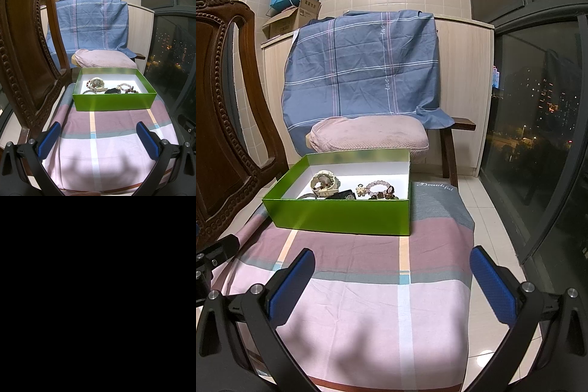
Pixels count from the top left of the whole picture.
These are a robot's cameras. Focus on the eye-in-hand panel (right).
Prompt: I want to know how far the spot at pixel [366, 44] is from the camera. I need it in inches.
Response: Somewhere near 30.9 in.

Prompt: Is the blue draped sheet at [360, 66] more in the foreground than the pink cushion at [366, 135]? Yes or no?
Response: no

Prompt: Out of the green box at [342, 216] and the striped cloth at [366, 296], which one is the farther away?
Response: The green box, I'd say.

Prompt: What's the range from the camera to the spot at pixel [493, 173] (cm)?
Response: It's about 107.2 cm away.

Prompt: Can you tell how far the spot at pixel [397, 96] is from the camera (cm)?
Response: Estimated at 95.7 cm.

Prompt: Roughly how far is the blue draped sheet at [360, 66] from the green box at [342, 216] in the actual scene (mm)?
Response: Straight line: 968 mm.

